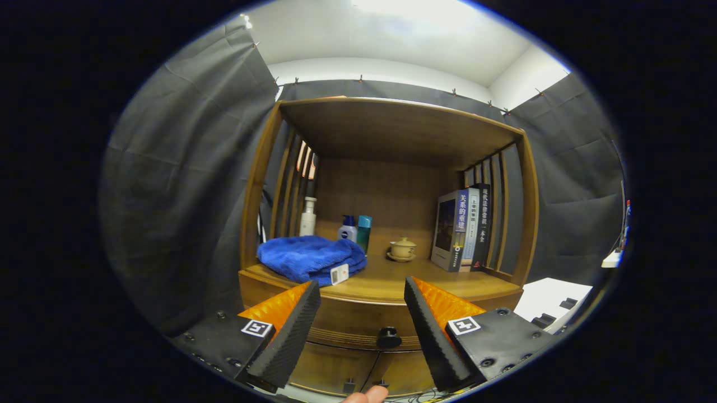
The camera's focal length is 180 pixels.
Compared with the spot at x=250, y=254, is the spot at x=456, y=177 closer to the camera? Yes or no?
no
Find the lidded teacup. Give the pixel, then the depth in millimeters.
x=403, y=247, 523 mm
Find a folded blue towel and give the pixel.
x=308, y=257
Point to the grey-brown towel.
I'd need a view that shows the grey-brown towel, and this one doesn't.
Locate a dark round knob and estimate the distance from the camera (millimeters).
x=389, y=337, 218 mm
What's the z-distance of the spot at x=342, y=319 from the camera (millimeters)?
Approximately 248 mm.
